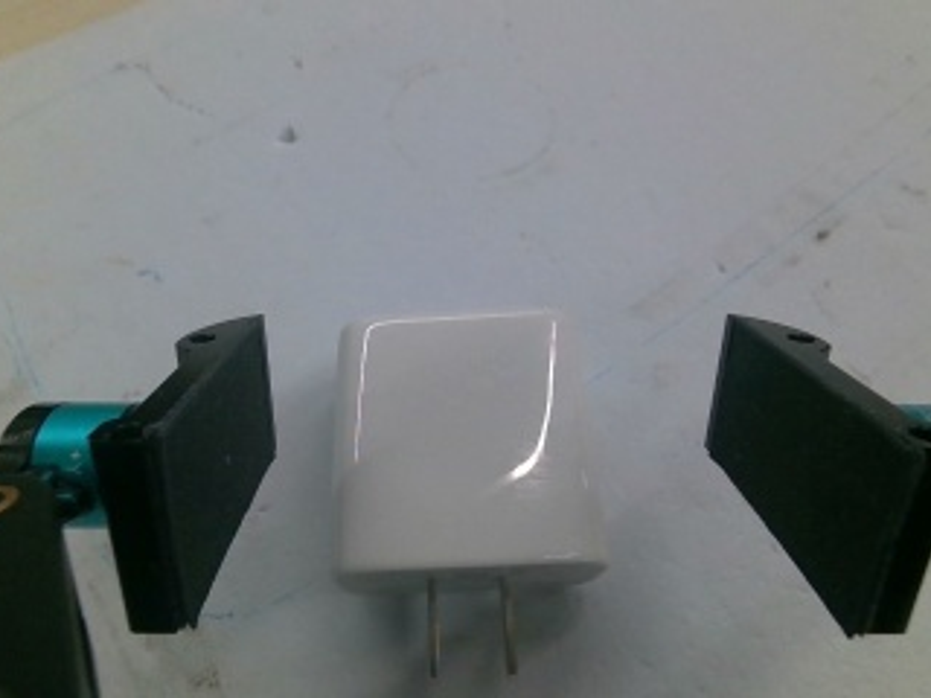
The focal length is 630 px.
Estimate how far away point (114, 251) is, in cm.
17.2
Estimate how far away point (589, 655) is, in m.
0.120
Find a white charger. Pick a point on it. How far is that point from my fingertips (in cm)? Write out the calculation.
Where the fingertips would meet: at (491, 390), depth ≈ 11.4 cm
White charger: at (469, 501), depth ≈ 10.7 cm
Ahead = object depth - fingertip depth = 10.7 - 11.4 = -0.7 cm
Right of the fingertips ≈ -0.4 cm
Down from the fingertips ≈ 1.8 cm
Straight-line distance = sqrt(ahead^2 + right^2 + down^2) = sqrt((-0.7)^2 + (-0.4)^2 + 1.8^2) = 2.0 cm
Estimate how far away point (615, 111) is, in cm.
19.1
